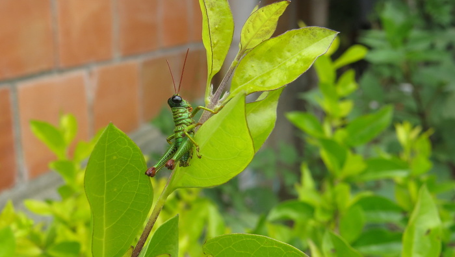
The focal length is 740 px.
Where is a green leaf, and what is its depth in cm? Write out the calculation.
Pixel: (280, 59)
Edges: (231, 87), (336, 32)
Size in pixels = √((336 − 231)² + (87 − 32)²) = 119 px
Actual size ≈ 3.7 cm
Depth = focal length × actual size ÷ size in pixels = 740 × 3.7 ÷ 119 = 23.0 cm
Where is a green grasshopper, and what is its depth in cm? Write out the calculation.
Pixel: (179, 132)
Edges: (173, 168), (188, 48)
Size in pixels = √((188 − 173)² + (168 − 48)²) = 121 px
Actual size ≈ 3.7 cm
Depth = focal length × actual size ÷ size in pixels = 740 × 3.7 ÷ 121 = 22.6 cm
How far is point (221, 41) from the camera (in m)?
0.23
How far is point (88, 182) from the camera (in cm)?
21.3
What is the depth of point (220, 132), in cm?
20.9
